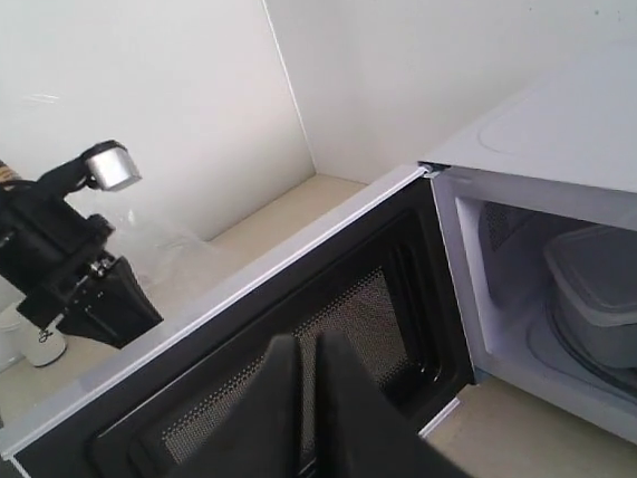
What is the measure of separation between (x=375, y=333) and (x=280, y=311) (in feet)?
0.387

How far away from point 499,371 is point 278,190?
73.2cm

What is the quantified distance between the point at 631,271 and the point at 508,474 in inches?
7.95

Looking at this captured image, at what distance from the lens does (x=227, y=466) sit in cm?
7.1

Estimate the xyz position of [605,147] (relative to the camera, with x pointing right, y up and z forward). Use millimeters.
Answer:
(200, 64, 392)

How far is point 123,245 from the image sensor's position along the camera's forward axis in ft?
3.072

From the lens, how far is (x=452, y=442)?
0.530 m

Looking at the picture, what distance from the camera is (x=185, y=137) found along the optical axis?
1013 millimetres

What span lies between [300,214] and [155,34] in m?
0.419

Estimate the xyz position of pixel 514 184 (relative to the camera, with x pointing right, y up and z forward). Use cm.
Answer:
(14.3, 3.9, 40.4)

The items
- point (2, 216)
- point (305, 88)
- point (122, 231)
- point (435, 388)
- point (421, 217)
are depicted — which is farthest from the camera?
point (305, 88)

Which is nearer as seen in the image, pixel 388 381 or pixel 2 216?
pixel 2 216

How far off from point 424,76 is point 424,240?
433 mm

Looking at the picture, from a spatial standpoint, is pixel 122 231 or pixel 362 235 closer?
pixel 362 235

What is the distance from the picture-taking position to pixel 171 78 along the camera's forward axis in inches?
37.89

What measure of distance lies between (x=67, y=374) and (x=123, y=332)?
46.9cm

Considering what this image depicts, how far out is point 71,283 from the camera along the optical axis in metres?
0.397

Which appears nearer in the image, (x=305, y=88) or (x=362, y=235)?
(x=362, y=235)

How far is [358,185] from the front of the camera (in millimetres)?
1111

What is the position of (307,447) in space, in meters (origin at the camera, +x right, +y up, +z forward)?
(-0.002, -0.040, 0.108)

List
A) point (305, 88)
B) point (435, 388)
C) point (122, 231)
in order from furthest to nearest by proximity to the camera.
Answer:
1. point (305, 88)
2. point (122, 231)
3. point (435, 388)

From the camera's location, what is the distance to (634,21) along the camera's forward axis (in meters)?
0.568

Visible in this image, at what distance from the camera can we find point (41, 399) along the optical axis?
2.555ft
